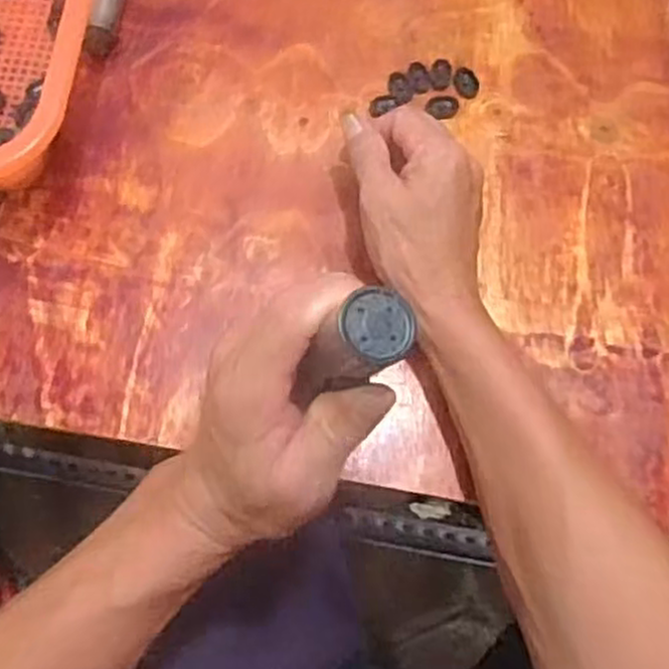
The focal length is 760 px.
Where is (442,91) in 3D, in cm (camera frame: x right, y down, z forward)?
(7.3, -17.3, 51.9)

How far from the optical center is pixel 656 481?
470 millimetres

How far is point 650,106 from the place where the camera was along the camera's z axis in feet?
1.752

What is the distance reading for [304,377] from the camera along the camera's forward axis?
0.307 meters

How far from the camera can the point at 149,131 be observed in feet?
1.655

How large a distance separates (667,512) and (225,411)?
0.286 meters

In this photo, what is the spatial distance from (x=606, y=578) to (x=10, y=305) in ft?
1.173

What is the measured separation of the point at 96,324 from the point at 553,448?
0.269 m

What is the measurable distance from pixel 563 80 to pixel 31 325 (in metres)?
0.398

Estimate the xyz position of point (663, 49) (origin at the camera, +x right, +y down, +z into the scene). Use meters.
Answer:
(0.232, -0.209, 0.547)

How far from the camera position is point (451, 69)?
0.523 m

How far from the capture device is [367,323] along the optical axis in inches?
10.07

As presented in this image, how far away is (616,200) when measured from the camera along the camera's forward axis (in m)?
0.514

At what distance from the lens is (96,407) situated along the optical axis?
0.452 m

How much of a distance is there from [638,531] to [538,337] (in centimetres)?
13.9

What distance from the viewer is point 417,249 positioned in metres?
0.424

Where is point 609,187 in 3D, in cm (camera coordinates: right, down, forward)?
(17.8, -10.3, 51.7)

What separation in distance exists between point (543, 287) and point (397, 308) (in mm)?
263
